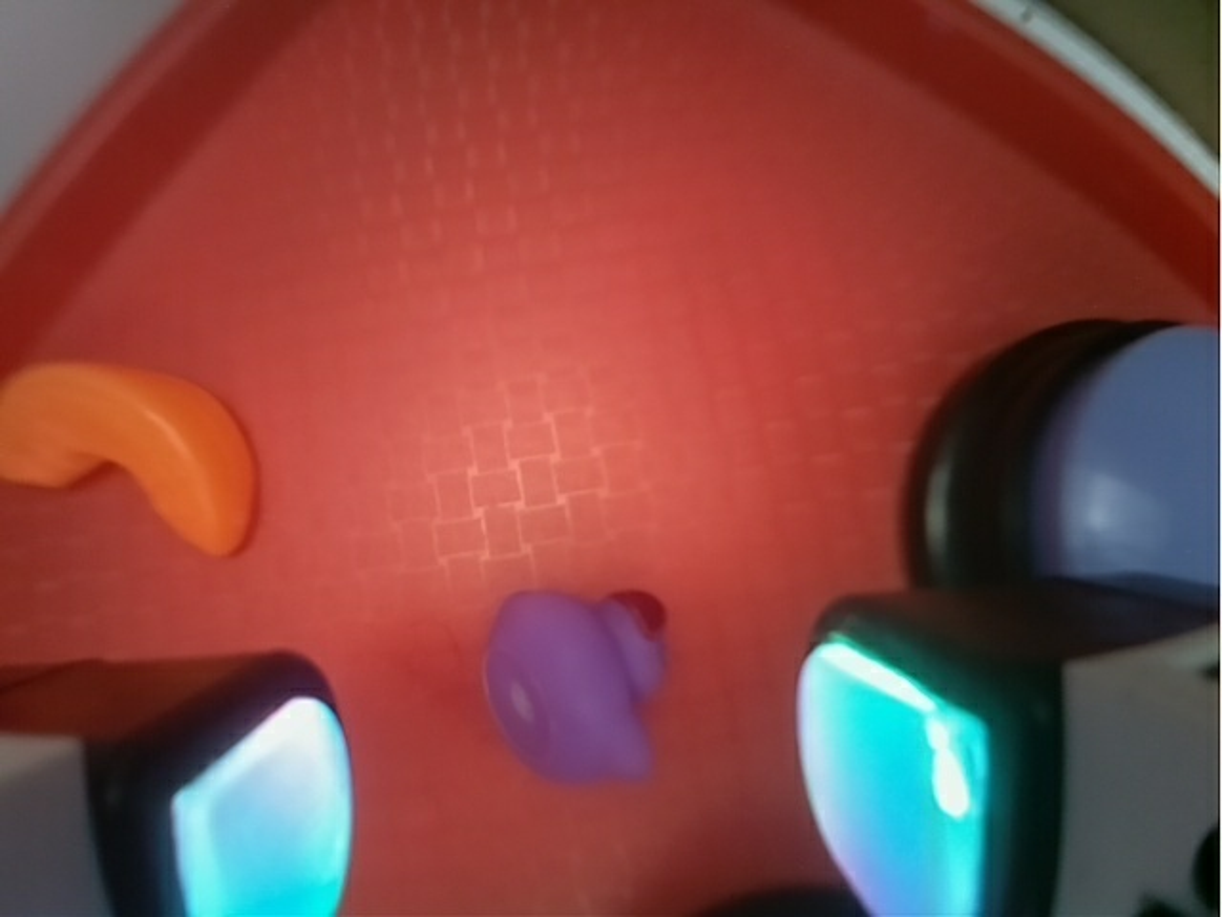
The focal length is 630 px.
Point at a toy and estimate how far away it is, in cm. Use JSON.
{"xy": [573, 684], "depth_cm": 9.5}
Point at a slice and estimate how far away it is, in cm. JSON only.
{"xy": [146, 449], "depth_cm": 11.6}
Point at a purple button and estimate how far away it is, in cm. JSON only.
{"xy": [1127, 478], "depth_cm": 9.0}
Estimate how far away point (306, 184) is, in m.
0.14
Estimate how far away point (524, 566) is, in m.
0.12
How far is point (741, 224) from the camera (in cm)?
13.6
